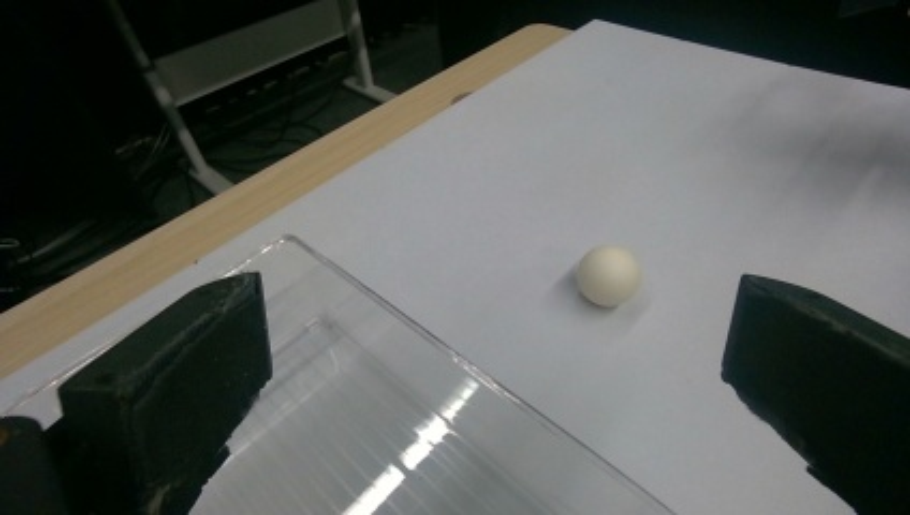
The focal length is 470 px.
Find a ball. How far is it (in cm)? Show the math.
Pixel: (608, 275)
Edges: (574, 276), (640, 276)
Size in pixels = 640 - 574 = 66 px
Actual size ~ 4.1 cm
Distance from the camera = focal length * actual size / size in pixels = 470 * 4.1 / 66 = 29.2 cm
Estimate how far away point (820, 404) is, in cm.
6.5
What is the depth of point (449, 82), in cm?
59.6
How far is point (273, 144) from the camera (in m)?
1.797
